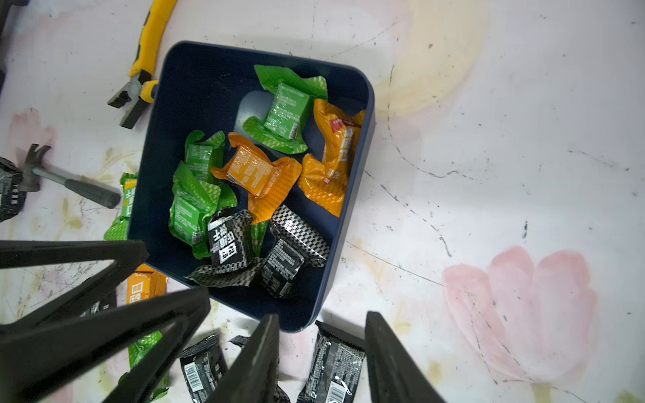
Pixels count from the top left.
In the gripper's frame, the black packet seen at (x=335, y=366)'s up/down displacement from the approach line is 130 millimeters down.
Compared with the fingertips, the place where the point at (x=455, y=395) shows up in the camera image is lower.
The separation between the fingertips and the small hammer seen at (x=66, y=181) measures 386 millimeters.
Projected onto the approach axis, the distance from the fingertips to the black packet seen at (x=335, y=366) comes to 56 millimeters.
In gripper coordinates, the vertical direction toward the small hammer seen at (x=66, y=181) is down.
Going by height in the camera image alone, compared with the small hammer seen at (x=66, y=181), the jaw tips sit lower.
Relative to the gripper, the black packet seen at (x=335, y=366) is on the right.
